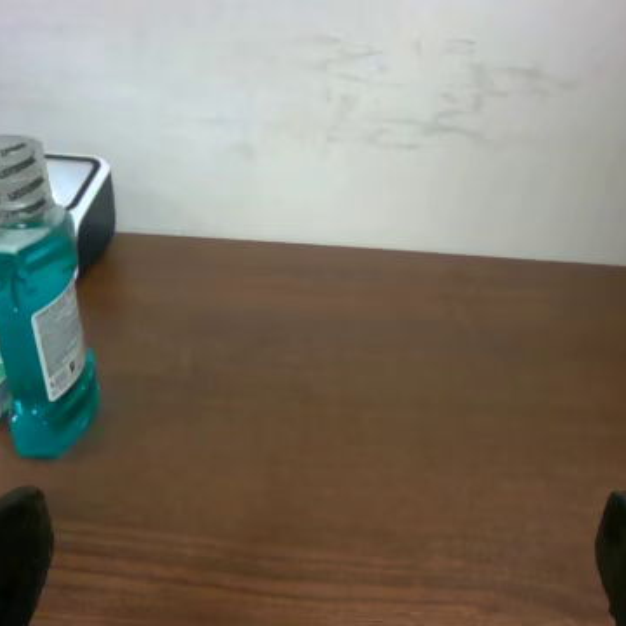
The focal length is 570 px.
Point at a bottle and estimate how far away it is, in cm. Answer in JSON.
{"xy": [23, 270], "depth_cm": 27.3}
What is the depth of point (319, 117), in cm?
57.1
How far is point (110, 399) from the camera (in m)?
0.38
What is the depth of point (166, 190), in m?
0.61
